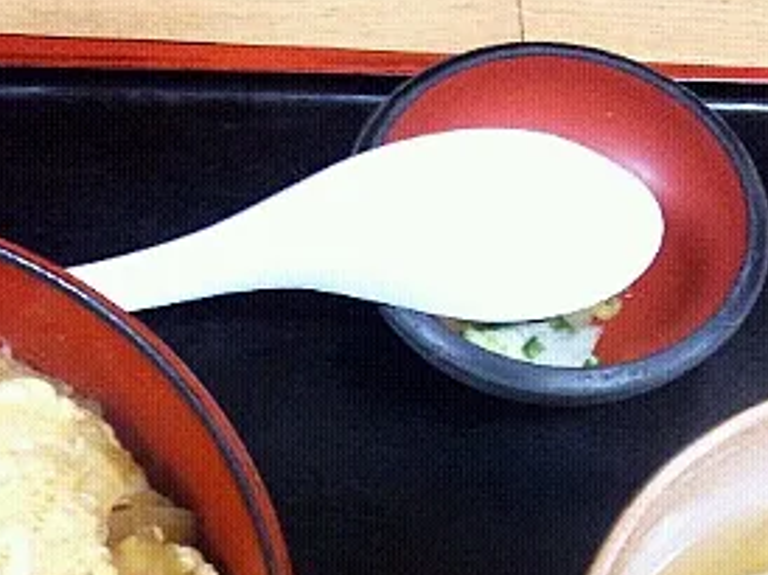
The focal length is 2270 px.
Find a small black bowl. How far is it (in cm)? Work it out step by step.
Pixel: (651, 152)
Opposite edges: (483, 49), (713, 352)
Apparent size = √((713 − 483)² + (352 − 49)²) = 380 px
Actual size ≈ 8.4 cm
Depth = focal length × actual size ÷ apparent size = 2270 × 8.4 ÷ 380 = 50.2 cm
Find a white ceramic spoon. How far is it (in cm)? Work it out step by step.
Pixel: (421, 231)
Opposite edges: (74, 270), (657, 208)
Apparent size = √((657 − 74)² + (270 − 208)²) = 586 px
Actual size ≈ 12.6 cm
Depth = focal length × actual size ÷ apparent size = 2270 × 12.6 ÷ 586 = 48.8 cm
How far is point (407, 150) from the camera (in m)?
0.492
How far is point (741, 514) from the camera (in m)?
0.436
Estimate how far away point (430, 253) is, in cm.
48.4
